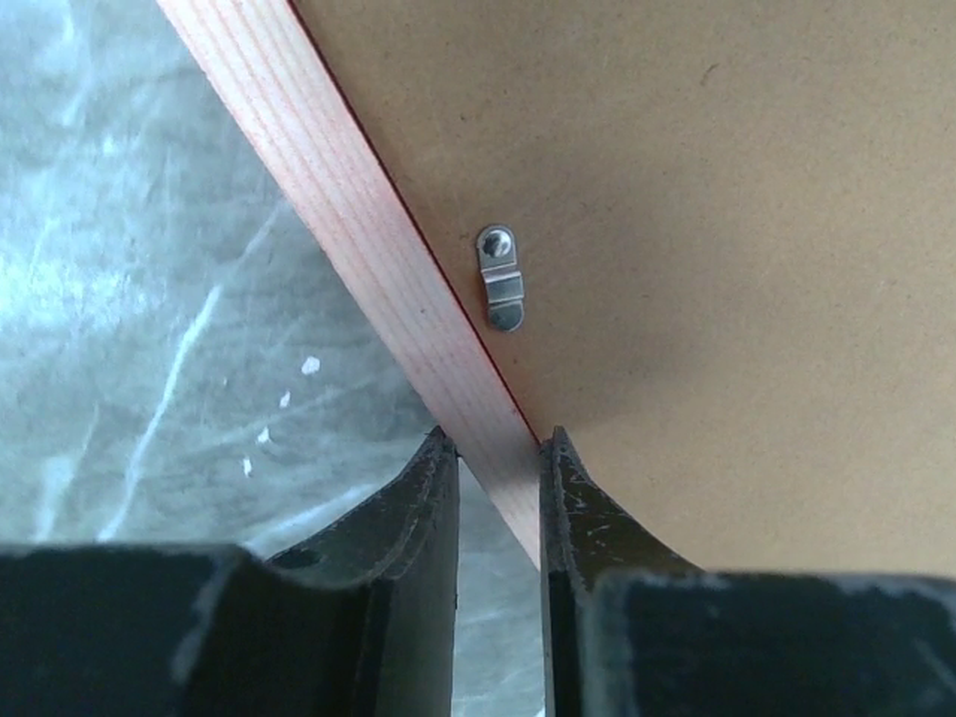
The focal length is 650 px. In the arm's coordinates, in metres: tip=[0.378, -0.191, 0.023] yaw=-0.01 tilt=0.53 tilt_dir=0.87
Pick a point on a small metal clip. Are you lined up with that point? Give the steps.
Small metal clip: at (496, 245)
Going straight down, the gripper lands at: (505, 435)
Gap right in the picture: about 0.000 m
Gap up in the picture: about 0.045 m
Picture right, in the arm's axes = (cos(yaw), sin(yaw)) = (cos(-0.01), sin(-0.01)) = (1.000, -0.010)
Picture up, in the arm's axes = (-sin(yaw), cos(yaw)) = (0.010, 1.000)
Move = gap right * picture right + gap up * picture up = 0.000 * (1.000, -0.010) + 0.045 * (0.010, 1.000) = (0.000, 0.045) m
Goal = tip + move = (0.378, -0.191) + (0.000, 0.045) = (0.378, -0.146) m
Distance to move = sqrt(0.000^2 + 0.045^2) = 0.045 m
Lined up (within 0.02 m)? 0.045 >= 0.02, so no
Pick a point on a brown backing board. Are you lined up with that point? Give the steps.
Brown backing board: at (826, 194)
Going straight down, the gripper lands at: (505, 435)
Gap right in the picture: about 0.076 m
Gap up in the picture: about 0.052 m
Picture right, in the arm's axes = (cos(yaw), sin(yaw)) = (cos(-0.01), sin(-0.01)) = (1.000, -0.010)
Picture up, in the arm's axes = (-sin(yaw), cos(yaw)) = (0.010, 1.000)
Move = gap right * picture right + gap up * picture up = 0.076 * (1.000, -0.010) + 0.052 * (0.010, 1.000) = (0.077, 0.051) m
Goal = tip + move = (0.378, -0.191) + (0.077, 0.051) = (0.455, -0.140) m
Distance to move = sqrt(0.077^2 + 0.051^2) = 0.092 m
Lined up (within 0.02 m)? 0.092 >= 0.02, so no
